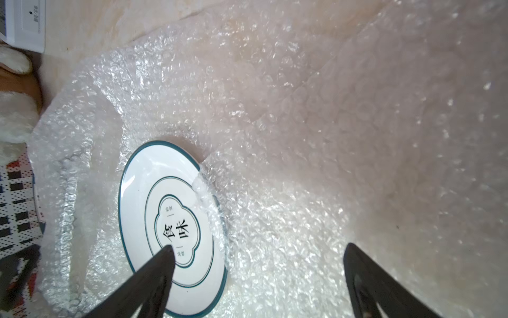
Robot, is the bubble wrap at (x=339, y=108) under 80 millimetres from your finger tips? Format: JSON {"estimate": false}
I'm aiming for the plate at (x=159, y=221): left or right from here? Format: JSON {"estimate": "left"}
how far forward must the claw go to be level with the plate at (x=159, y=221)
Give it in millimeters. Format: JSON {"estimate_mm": 101}
